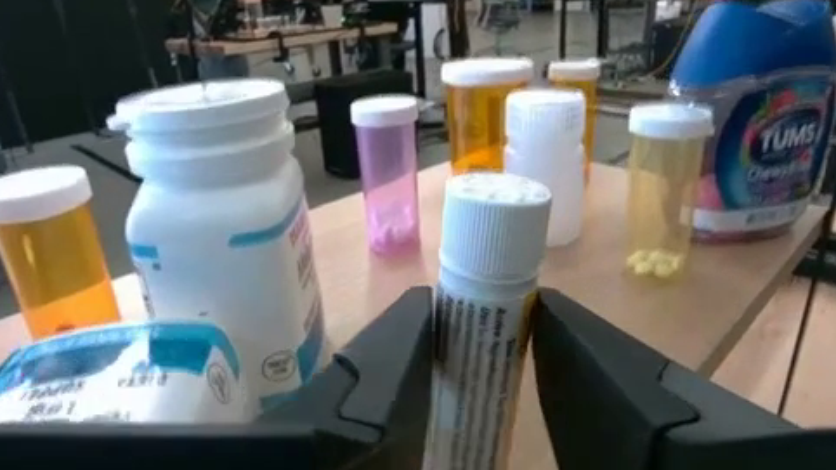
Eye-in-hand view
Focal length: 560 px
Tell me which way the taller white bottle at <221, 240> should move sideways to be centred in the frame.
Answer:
right
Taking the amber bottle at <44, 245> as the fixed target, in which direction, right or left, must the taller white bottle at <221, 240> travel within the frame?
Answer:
left
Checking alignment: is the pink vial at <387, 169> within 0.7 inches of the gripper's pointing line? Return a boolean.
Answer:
false
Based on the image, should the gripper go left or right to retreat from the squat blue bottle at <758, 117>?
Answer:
left
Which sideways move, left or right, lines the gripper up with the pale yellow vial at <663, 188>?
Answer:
right
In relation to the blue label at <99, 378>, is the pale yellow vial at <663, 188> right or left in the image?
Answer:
right
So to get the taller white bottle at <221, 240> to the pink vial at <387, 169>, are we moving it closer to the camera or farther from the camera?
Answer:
farther
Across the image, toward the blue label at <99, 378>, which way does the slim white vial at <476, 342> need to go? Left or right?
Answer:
left
